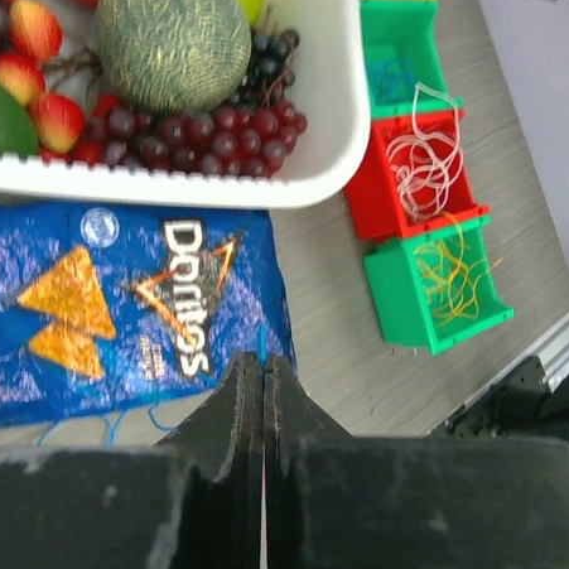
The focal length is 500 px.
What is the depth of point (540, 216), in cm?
73.8
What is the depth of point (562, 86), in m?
0.697
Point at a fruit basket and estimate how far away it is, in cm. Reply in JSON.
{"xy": [328, 92], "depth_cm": 41.3}
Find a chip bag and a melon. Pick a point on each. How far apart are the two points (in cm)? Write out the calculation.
Chip bag: pixel (53, 310), depth ≈ 37.5 cm
Melon: pixel (174, 51), depth ≈ 34.7 cm
Gap in the image plane ≈ 20.8 cm
Depth gap = 37.5 - 34.7 = 2.8 cm
Total distance = √(gap in the image plane² + depth gap²) = √(20.8² + 2.8²) = 21.0 cm
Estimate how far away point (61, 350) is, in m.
0.375
